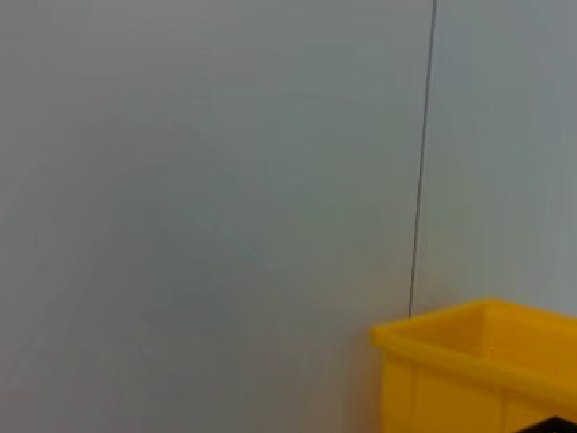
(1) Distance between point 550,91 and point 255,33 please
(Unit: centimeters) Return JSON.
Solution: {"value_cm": 32.9}
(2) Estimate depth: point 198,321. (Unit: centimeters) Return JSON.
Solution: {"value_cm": 44.4}
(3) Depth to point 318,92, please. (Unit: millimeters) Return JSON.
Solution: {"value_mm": 482}
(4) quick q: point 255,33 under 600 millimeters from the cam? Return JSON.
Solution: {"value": true}
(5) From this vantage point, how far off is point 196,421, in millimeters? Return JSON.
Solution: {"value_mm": 455}
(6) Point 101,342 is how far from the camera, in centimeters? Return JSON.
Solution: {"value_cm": 40.2}
